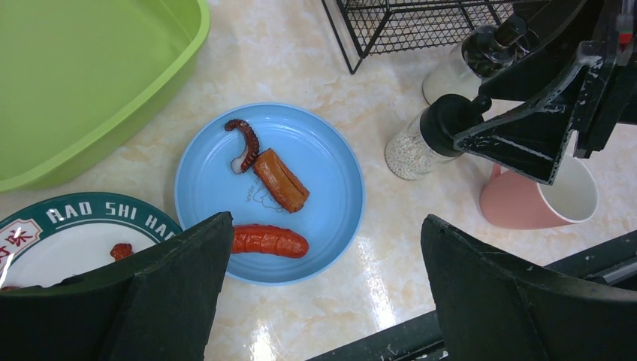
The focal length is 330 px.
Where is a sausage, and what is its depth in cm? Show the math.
Pixel: (268, 240)
Opposite edges: (269, 253), (272, 226)
Size in the image = sqrt((272 - 269)^2 + (253 - 226)^2) = 27 px
Real size: about 2.8 cm
Depth = focal length * real size / size in the image = 330 * 2.8 / 27 = 34.2 cm
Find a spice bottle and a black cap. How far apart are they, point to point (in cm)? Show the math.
Spice bottle: pixel (418, 148), depth: about 34.8 cm
Black cap: pixel (454, 113), depth: about 32.1 cm
Difference in the image plane: about 4.3 cm
Depth difference = 34.8 - 32.1 = 2.7 cm
Distance = sqrt(difference in the image plane^2 + depth difference^2) = sqrt(4.3^2 + 2.7^2) = 5.1 cm
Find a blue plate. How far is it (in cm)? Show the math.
Pixel: (213, 191)
Opposite edges: (207, 124), (337, 258)
Size in the image = sqrt((337 - 207)^2 + (258 - 124)^2) = 187 px
Real size: about 19.7 cm
Depth = focal length * real size / size in the image = 330 * 19.7 / 187 = 34.8 cm
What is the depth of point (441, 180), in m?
0.430
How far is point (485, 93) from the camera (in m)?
0.325
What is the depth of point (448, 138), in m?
0.315
